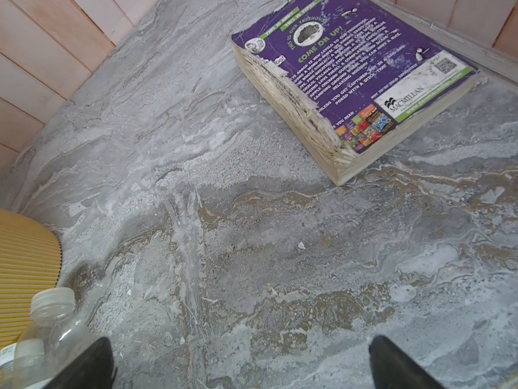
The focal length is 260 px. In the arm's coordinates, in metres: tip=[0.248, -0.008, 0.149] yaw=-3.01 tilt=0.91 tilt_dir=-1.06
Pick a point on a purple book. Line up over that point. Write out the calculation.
Purple book: pixel (370, 66)
Spot straight below the gripper: (310, 325)
Error right in the image: about 0.077 m
Error up in the image: about 0.198 m
Image right, in the arm's axes = (cos(yaw), sin(yaw)) = (cos(-3.01), sin(-3.01)) = (-0.991, -0.131)
Image up, in the arm's axes = (-sin(yaw), cos(yaw)) = (0.131, -0.991)
Move = error right * image right + error up * image up = 0.077 * (-0.991, -0.131) + 0.198 * (0.131, -0.991) = (-0.050, -0.206) m
New position = tip + move = (0.248, -0.008) + (-0.050, -0.206) = (0.198, -0.214) m
Length of the move = sqrt((-0.050)^2 + (-0.206)^2) = 0.212 m
Lined up before moving (within 0.02 m)? 0.212 >= 0.02, so no
